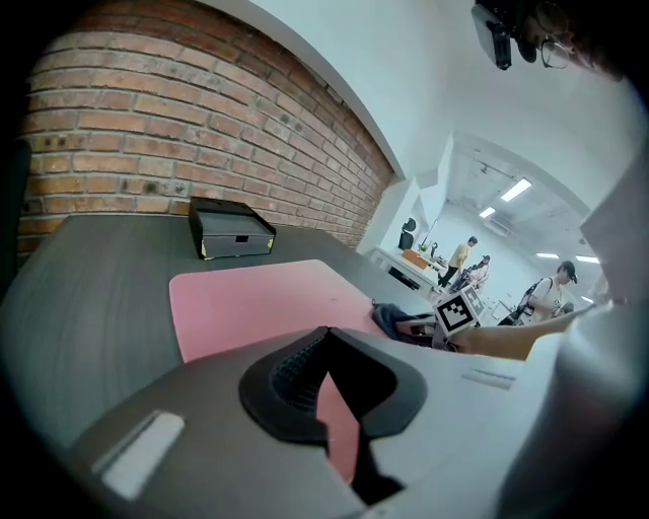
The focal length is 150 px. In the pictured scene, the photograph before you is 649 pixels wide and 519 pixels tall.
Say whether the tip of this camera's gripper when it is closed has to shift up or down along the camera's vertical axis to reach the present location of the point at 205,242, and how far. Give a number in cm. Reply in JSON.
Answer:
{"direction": "up", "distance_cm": 8.2}

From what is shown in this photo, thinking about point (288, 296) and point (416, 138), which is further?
point (416, 138)

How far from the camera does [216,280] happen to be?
0.266m

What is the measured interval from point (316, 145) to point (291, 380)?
31.69 inches

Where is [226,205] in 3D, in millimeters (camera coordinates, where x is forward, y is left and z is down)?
(445, 331, -169)

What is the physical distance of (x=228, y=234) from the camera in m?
0.321

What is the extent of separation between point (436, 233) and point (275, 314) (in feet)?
18.253

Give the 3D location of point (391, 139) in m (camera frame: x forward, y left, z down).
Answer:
(0.749, -0.395, -0.703)

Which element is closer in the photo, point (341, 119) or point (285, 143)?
point (285, 143)

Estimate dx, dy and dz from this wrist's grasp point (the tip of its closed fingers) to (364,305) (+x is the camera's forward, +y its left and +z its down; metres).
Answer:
(0.300, -0.099, 0.086)

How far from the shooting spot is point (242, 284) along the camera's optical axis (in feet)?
0.957

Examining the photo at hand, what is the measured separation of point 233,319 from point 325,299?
21.0 centimetres

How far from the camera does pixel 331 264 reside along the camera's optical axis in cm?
57.2

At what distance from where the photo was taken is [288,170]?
607 millimetres

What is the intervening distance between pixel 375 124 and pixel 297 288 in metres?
0.850

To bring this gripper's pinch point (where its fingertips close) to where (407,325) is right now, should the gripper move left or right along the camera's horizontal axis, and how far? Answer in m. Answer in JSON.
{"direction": "right", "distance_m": 0.175}

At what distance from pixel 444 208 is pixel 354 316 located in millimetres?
5748

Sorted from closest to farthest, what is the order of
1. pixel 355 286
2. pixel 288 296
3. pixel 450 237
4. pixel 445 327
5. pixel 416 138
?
1. pixel 445 327
2. pixel 288 296
3. pixel 355 286
4. pixel 416 138
5. pixel 450 237

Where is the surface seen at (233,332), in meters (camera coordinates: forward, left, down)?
(0.195, 0.138, 0.116)

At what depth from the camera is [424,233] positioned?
3694 millimetres

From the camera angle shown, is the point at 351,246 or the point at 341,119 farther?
the point at 351,246

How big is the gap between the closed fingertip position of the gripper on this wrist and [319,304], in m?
0.241

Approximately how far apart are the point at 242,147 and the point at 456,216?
19.224ft

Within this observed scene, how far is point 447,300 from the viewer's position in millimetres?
233

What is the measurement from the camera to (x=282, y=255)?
474 mm

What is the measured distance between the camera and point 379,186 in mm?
1207

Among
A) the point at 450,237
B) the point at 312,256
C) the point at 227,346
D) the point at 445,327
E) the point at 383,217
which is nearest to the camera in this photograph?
the point at 227,346
